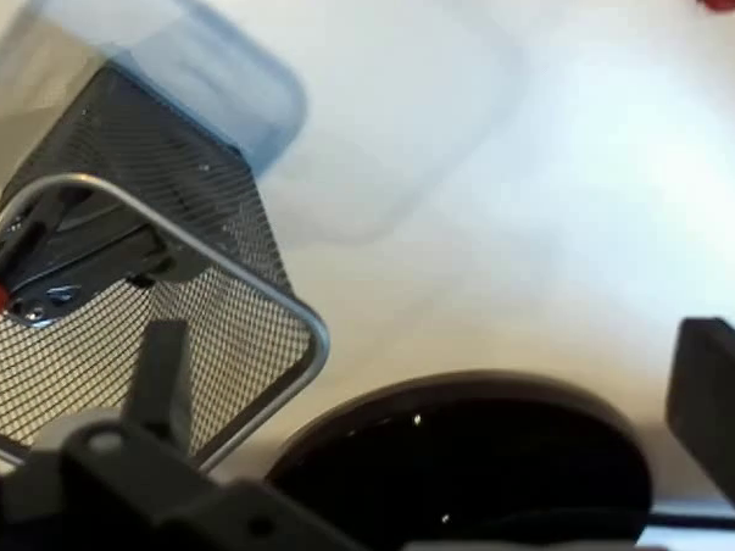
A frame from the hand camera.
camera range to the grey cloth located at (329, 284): no grey cloth in view
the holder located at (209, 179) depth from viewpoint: 0.298 m
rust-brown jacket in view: no
